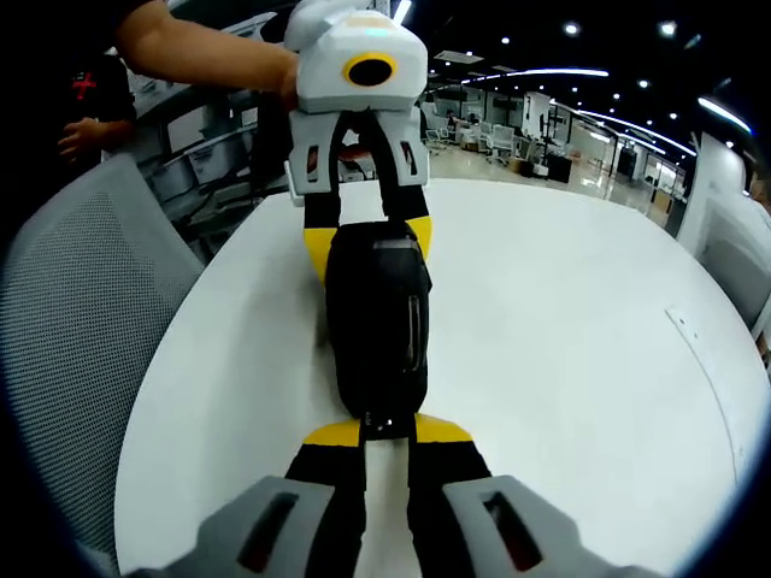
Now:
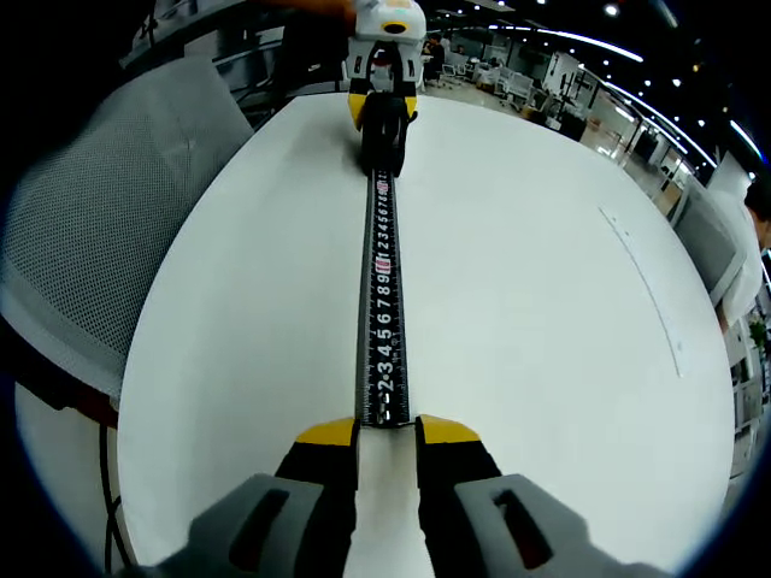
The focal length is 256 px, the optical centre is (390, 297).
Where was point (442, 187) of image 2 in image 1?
[494, 411]
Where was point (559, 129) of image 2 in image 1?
[548, 174]
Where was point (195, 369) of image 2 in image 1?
out of view
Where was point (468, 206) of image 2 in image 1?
[539, 446]
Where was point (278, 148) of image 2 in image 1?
[220, 319]
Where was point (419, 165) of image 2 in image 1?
[447, 357]
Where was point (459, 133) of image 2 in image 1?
[485, 243]
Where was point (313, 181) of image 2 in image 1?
[266, 426]
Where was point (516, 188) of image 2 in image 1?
[590, 349]
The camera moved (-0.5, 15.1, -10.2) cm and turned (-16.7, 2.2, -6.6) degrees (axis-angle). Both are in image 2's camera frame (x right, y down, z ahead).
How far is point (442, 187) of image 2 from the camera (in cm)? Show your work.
Same point in image 1: (494, 411)
Lens distortion: too large to triangulate
Estimated depth ≈ 25.2 cm
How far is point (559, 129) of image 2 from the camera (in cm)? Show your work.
Same point in image 1: (548, 174)
Lens distortion: too large to triangulate
Estimated depth ≈ 294.3 cm
